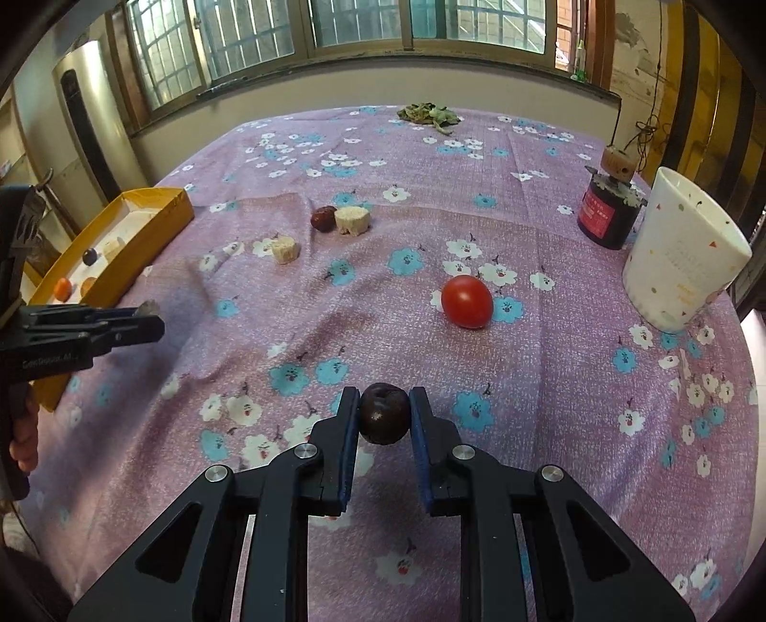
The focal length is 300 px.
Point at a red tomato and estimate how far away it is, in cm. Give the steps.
Position in the image: (467, 299)
Endpoints: (441, 301), (493, 301)
Size in pixels = 493 - 441 = 52 px
True size ~ 3.0 cm
Depth = focal length * true size / size in pixels = 300 * 3.0 / 52 = 17.3 cm
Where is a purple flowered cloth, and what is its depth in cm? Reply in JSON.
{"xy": [568, 381], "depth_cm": 14.4}
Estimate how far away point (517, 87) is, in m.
0.781
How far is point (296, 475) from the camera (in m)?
0.067
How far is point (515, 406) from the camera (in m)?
0.139
